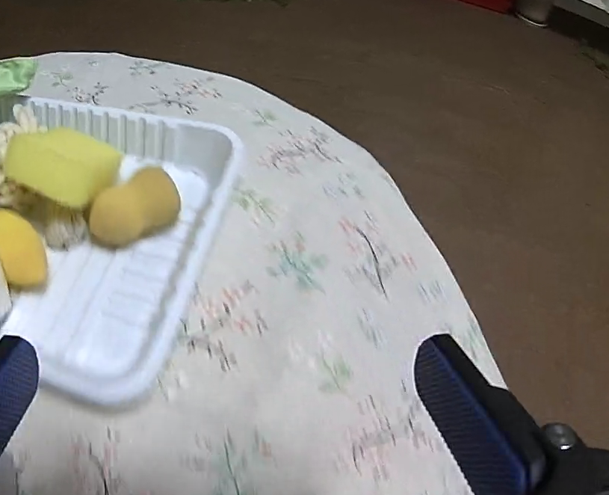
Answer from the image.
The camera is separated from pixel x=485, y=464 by 78 mm.
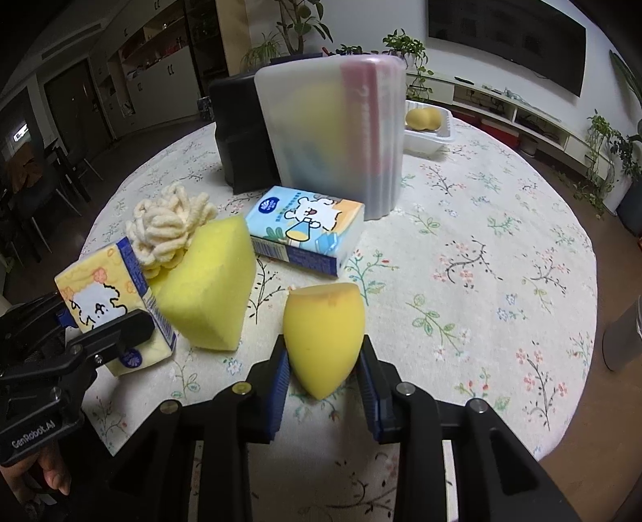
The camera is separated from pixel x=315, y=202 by 171 mm.
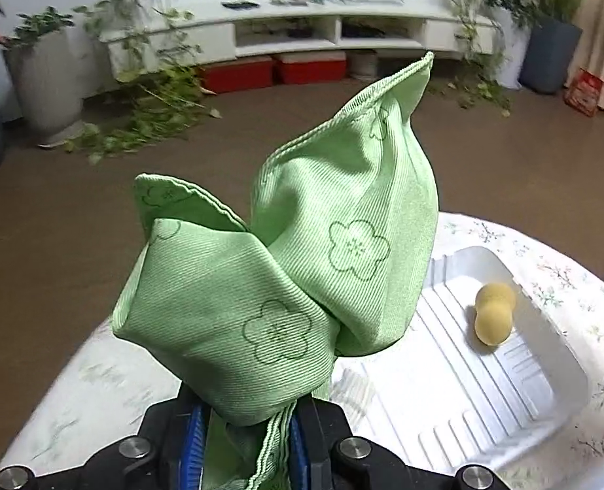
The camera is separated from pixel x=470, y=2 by 1741 mm.
